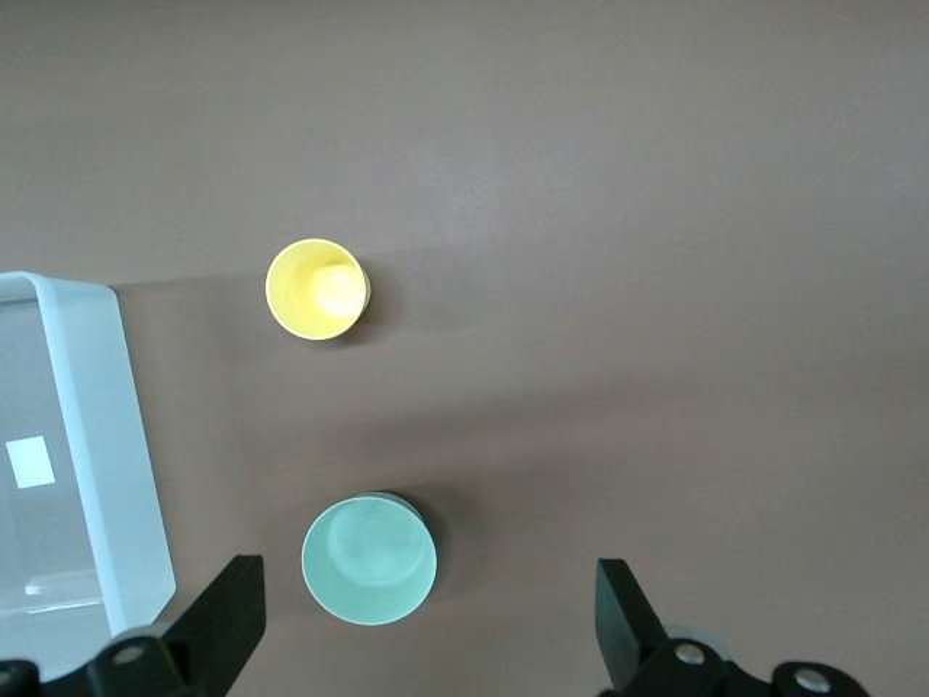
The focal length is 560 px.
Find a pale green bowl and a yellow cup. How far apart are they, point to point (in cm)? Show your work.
Pale green bowl: pixel (369, 548), depth ≈ 54.2 cm
Yellow cup: pixel (317, 286), depth ≈ 50.6 cm
Offset across the image ≈ 25.1 cm
Depth offset = 54.2 - 50.6 = 3.6 cm
Straight-line distance = √(offset across the image² + depth offset²) = √(25.1² + 3.6²) = 25.4 cm
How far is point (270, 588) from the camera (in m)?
0.549
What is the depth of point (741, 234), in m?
0.507
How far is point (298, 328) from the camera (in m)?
0.450
